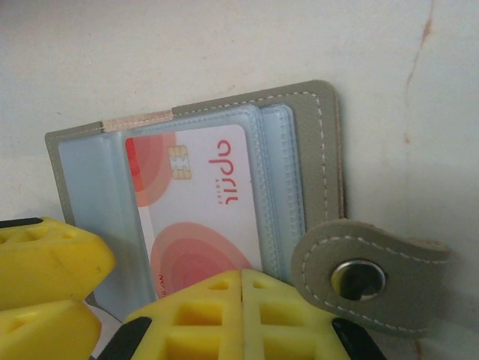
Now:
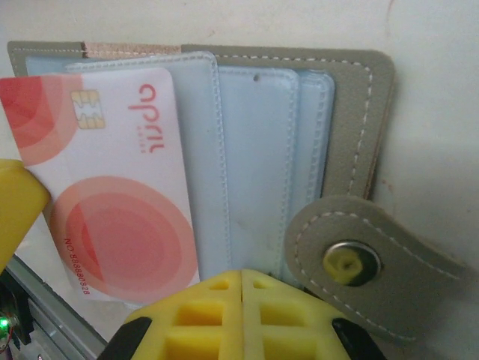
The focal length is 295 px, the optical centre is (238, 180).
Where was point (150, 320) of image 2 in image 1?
on the gripper
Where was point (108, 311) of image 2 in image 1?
hidden
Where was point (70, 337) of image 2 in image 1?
out of view
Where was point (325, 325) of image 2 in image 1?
on the gripper
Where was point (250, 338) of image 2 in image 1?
on the gripper
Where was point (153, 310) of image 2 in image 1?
on the gripper
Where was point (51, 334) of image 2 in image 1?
out of view
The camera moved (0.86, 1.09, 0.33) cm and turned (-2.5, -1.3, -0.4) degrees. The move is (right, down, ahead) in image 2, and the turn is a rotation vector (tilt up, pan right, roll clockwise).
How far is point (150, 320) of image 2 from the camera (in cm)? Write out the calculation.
In image 1: it moves with the camera, so can't triangulate
Depth: about 6.3 cm
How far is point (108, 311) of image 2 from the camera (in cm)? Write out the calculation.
In image 1: hidden, so can't triangulate
Depth: about 18.0 cm
